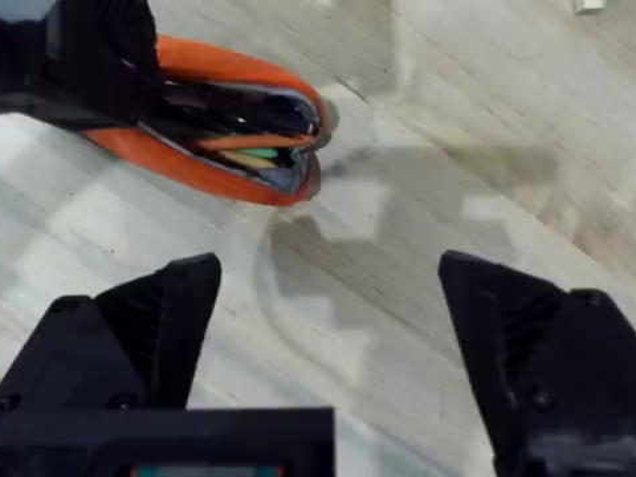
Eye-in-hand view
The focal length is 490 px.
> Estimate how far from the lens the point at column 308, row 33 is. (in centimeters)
~38.1 cm
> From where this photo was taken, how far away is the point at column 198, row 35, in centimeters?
~38.7 cm
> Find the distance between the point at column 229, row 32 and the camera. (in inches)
~15.1 in
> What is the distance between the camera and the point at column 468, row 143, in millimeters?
~384 mm
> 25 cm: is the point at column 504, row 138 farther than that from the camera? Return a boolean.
true
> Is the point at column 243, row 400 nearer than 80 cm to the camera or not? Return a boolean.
true
